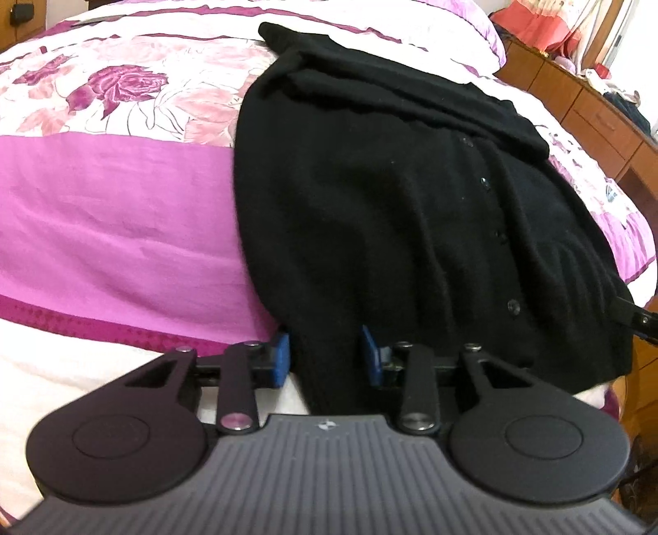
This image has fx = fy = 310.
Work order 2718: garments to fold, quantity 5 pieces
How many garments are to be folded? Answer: The work order lists 5 pieces to fold.
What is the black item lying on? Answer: It is lying on a bed with a floral cover.
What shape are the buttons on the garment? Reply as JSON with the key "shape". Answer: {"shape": "round"}
What distance separates the point at [529, 63] from the camera? Use centimeters. Answer: 145.6
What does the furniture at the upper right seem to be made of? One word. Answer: Wood
Checking: how far is the black cardigan near [411, 206] from my camera right now? Use centimeters. Answer: 18.8
For this photo, is the point at [516, 47] or the point at [344, 269] closer to the camera? Answer: point at [344, 269]
Give me the range from the camera to the point at [117, 226]. Use centimeters. Answer: 13.5
